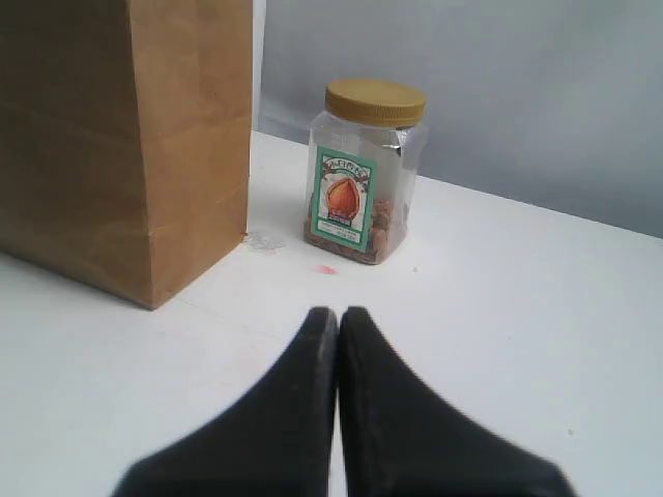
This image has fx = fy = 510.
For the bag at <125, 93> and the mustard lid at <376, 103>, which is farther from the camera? mustard lid
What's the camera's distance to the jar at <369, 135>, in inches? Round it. 18
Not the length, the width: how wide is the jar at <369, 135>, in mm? 110
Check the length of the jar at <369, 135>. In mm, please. 175
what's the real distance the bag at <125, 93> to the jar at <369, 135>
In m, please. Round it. 0.20
